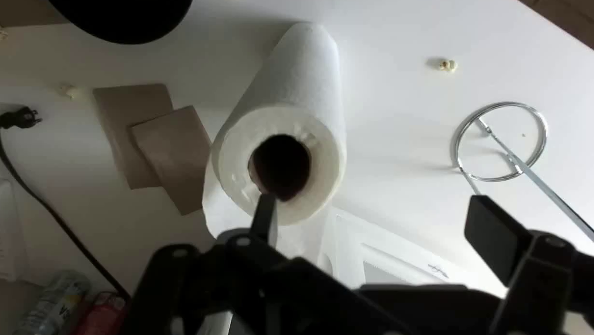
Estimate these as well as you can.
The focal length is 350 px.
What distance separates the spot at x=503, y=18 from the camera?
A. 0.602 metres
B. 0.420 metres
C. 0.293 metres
B.
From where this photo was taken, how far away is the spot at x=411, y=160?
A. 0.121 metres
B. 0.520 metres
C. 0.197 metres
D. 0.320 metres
B.
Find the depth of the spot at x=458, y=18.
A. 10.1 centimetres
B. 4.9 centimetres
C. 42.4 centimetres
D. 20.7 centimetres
C.
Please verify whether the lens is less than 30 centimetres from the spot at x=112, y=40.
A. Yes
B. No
B.
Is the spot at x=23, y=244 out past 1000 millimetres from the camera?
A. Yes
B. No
B.
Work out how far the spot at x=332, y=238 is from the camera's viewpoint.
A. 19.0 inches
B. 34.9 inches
A.
